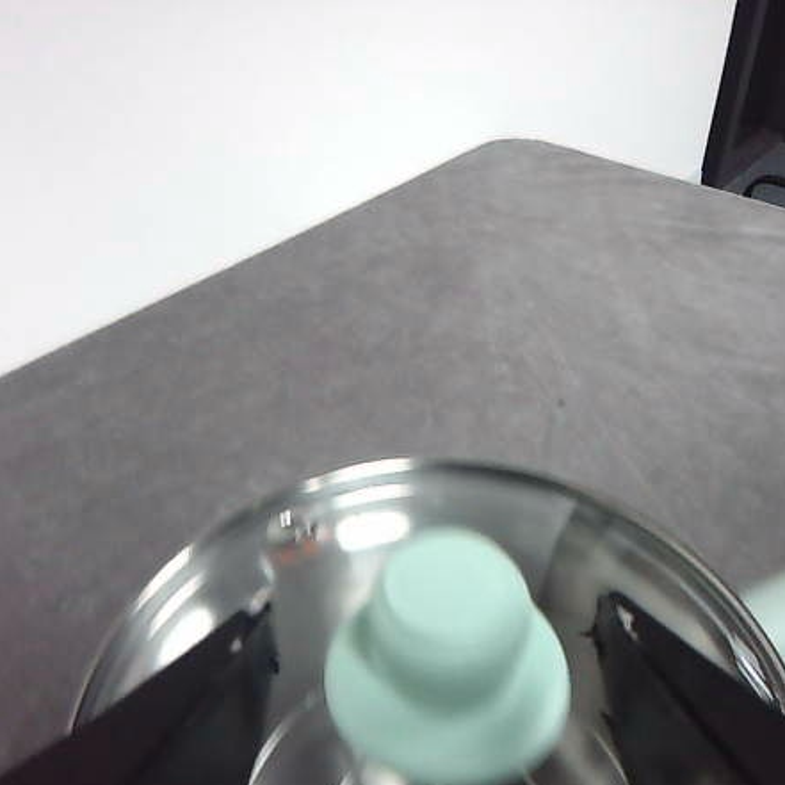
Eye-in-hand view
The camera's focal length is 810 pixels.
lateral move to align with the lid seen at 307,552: 0.04 metres to the left
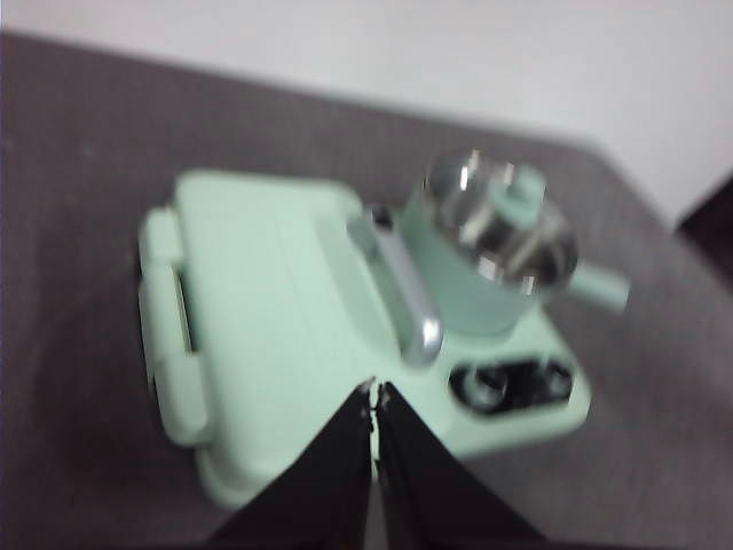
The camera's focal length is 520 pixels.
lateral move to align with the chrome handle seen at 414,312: 0.03 metres to the right
